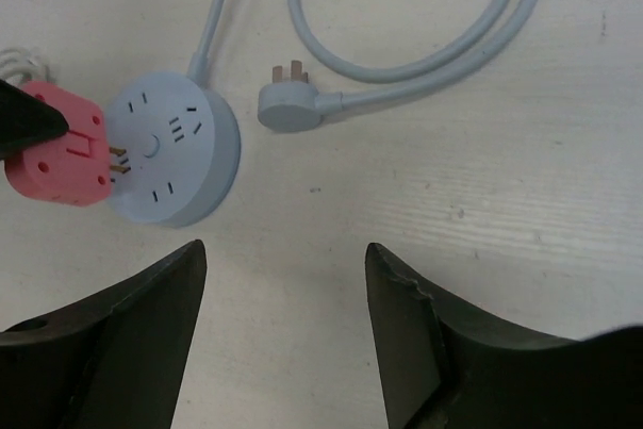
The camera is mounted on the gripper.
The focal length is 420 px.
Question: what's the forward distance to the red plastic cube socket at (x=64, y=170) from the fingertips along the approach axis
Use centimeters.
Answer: 8cm forward.

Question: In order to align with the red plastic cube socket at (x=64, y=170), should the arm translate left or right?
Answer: Pretty sure it's left.

